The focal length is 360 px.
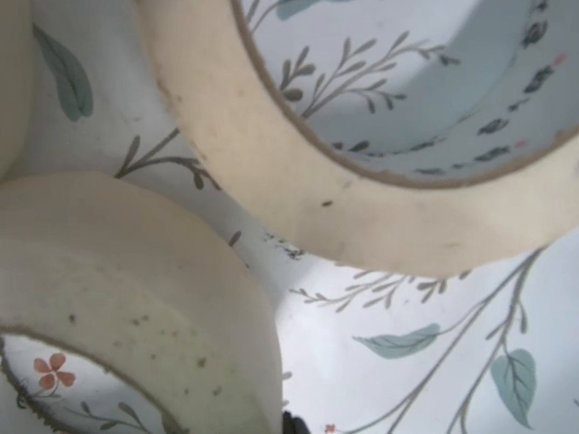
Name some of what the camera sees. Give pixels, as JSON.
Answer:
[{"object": "front-row roll", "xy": [54, 272]}]

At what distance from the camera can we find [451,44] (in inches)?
4.31

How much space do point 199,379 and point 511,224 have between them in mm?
74

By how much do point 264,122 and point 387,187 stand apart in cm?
2.9

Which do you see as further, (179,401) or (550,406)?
(550,406)

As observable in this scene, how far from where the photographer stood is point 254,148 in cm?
7.7

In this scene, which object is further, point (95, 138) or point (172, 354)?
point (95, 138)

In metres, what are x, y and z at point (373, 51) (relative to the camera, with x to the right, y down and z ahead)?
(0.022, -0.043, 0.107)

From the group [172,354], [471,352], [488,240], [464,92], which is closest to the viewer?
[172,354]

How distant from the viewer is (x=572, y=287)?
135 millimetres

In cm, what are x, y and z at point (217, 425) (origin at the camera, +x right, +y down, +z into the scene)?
(-1.5, 4.0, 7.2)

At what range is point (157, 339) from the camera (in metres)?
0.065

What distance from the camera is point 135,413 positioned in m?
0.128

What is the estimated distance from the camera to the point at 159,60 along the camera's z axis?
0.072 metres

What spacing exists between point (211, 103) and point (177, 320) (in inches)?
1.62

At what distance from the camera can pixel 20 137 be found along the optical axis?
9.5cm

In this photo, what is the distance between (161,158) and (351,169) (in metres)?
0.058

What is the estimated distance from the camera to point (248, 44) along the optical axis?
0.074 meters
